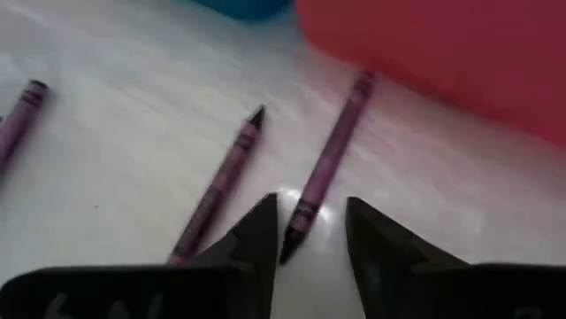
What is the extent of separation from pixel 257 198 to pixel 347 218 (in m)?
0.040

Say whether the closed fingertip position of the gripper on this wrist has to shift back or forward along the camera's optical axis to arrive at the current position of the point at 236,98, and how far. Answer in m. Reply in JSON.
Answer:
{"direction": "forward", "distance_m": 0.034}

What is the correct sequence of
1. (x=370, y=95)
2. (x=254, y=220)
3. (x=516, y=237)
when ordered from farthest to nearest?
(x=370, y=95) → (x=516, y=237) → (x=254, y=220)

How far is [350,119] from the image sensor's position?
0.418 feet

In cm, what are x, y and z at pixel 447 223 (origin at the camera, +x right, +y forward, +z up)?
(6.3, 11.0, -2.4)

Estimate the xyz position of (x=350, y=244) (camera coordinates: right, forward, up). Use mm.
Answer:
(22, 96, -28)

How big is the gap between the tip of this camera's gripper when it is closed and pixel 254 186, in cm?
3.0

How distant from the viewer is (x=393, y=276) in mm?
69

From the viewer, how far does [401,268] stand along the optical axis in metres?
0.065

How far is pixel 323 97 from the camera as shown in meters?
0.137

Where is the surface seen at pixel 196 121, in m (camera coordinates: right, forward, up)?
(-0.043, 0.141, 0.019)

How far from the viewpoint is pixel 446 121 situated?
4.83 inches

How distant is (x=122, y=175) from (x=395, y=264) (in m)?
0.124

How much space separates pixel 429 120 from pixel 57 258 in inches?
6.77

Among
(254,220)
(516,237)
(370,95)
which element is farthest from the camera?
(370,95)

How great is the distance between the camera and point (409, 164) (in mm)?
118

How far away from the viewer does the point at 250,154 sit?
0.131 metres

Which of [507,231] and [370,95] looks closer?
[507,231]

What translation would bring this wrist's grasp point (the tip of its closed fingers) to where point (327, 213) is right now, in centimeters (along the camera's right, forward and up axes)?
(0.7, 0.6, -0.2)

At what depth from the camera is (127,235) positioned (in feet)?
0.405

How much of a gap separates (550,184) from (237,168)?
12.3 centimetres

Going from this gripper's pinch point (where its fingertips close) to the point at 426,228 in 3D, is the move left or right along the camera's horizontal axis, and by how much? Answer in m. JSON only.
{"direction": "right", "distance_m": 0.044}

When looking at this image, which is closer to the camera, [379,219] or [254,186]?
[379,219]

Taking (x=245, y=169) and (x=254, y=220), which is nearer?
(x=254, y=220)

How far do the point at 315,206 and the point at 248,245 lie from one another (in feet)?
0.170

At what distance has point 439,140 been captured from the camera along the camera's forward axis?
4.74 inches
